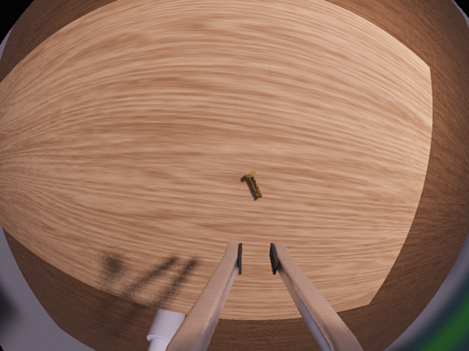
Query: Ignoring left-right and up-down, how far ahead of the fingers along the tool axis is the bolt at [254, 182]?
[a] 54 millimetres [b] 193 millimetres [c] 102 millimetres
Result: c
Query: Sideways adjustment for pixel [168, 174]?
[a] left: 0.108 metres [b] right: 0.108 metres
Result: a
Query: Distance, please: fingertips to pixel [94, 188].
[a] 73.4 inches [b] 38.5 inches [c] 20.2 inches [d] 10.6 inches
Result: d
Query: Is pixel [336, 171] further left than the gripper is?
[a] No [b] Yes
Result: a
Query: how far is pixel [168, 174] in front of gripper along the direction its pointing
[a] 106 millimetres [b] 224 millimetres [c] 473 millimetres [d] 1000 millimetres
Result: a
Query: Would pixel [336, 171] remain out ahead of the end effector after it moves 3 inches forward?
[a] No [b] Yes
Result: b
